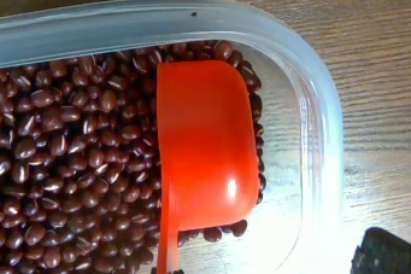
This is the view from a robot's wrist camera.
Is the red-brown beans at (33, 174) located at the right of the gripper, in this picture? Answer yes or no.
No
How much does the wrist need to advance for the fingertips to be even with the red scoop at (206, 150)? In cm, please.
3.3 centimetres
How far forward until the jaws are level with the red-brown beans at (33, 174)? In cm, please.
3.9 centimetres
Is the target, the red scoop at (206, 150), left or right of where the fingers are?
Right
